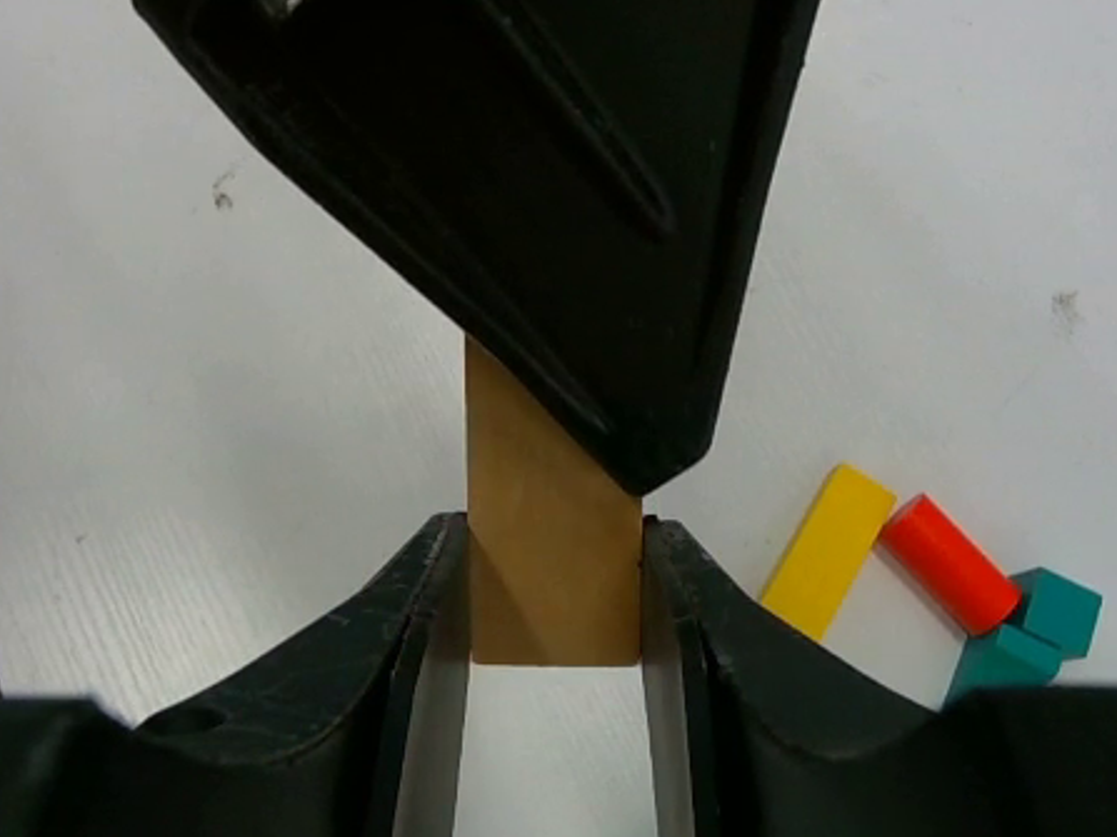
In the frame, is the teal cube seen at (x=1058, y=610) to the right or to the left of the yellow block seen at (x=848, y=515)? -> right
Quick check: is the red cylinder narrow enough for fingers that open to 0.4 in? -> no
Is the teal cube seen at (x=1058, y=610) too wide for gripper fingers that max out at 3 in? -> no
